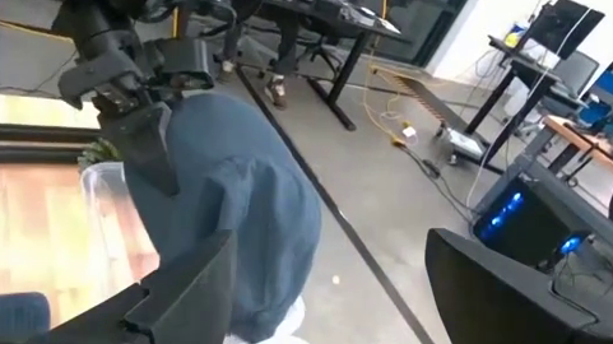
- I want to know how far the spot at (256,89) is from the spot at (122,298). Give it in meters.
- Approx. 3.1 m
- depth of the spot at (539,142)
Give it in meters.
- Approx. 2.8 m
- How much extra depth does the spot at (580,286) have over the spot at (122,298) in meters?
- Approx. 2.6 m
- How far does the spot at (256,89) lie from the point of view of this shot in meters?
- Approx. 3.1 m
- What's the range from the camera to the spot at (465,236) in meters?
- Approx. 2.7 m
